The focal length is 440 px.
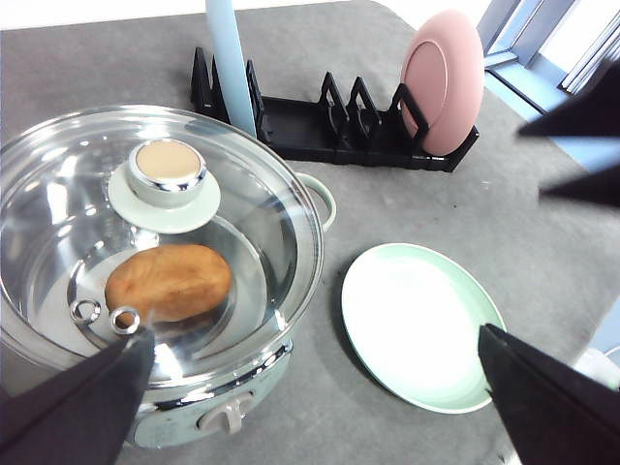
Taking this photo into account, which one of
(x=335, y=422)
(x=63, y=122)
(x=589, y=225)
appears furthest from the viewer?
(x=589, y=225)

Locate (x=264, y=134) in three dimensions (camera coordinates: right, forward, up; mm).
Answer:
(-78, 596, 132)

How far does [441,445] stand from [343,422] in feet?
0.333

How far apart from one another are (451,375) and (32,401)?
1.533 feet

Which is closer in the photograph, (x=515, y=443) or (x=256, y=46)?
(x=515, y=443)

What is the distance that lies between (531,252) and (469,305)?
0.177 meters

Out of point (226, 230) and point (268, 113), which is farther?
point (268, 113)

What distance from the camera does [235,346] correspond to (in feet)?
0.938

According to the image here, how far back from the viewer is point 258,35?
80.6cm

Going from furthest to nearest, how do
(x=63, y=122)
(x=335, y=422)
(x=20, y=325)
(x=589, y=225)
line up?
(x=589, y=225), (x=335, y=422), (x=63, y=122), (x=20, y=325)

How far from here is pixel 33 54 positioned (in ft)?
1.927

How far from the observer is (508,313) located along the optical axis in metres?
0.569

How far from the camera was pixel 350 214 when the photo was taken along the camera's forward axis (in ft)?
1.943

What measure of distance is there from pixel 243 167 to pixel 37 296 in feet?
0.646

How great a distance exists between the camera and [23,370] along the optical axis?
258mm

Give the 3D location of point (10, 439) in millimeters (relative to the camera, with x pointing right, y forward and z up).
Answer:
(-45, 63, -30)

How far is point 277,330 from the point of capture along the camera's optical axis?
0.966 ft

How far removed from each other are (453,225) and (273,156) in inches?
13.56

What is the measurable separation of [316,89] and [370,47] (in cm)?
23.9

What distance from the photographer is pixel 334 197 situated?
60.2cm

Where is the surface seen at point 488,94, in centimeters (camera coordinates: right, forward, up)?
(35.9, 95.5, 29.7)

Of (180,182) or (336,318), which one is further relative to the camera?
(336,318)

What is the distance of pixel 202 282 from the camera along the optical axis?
343 millimetres
